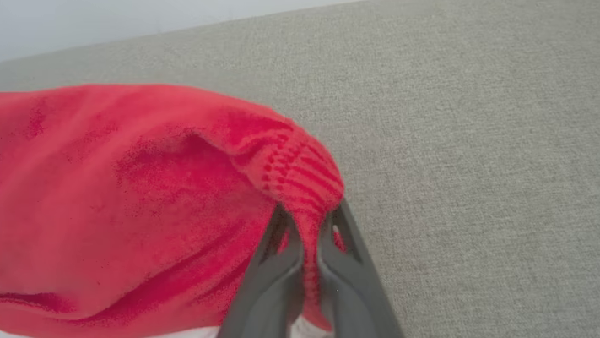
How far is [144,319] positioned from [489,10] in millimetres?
319

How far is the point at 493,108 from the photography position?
23.9cm

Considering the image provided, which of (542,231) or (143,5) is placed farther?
(143,5)

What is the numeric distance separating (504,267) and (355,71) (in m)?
0.159

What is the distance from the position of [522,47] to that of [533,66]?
0.073 feet

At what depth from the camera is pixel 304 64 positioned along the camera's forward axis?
29.8 centimetres

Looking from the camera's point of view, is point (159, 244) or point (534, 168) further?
point (534, 168)

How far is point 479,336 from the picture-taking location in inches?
6.43

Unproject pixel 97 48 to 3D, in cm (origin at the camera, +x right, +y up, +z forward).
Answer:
(-18.9, 11.2, 39.1)

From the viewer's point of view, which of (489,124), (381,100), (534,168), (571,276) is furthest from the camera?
(381,100)

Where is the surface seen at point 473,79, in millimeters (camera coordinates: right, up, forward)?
(111, 57, 258)

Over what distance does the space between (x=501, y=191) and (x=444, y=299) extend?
0.213 feet

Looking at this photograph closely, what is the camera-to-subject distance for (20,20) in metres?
0.552

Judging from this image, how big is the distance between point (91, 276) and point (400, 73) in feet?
0.692

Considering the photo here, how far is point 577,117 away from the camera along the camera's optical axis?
8.89 inches

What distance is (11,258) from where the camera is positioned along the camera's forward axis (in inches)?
6.29

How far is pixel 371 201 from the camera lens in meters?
0.208

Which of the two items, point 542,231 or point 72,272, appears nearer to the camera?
point 72,272

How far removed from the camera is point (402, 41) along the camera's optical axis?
301mm

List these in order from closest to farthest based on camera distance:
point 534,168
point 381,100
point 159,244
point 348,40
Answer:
point 159,244 → point 534,168 → point 381,100 → point 348,40

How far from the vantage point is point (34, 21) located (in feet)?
1.814

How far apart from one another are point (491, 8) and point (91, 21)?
49.1cm

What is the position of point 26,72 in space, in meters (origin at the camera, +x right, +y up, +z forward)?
(-0.246, 0.087, 0.379)
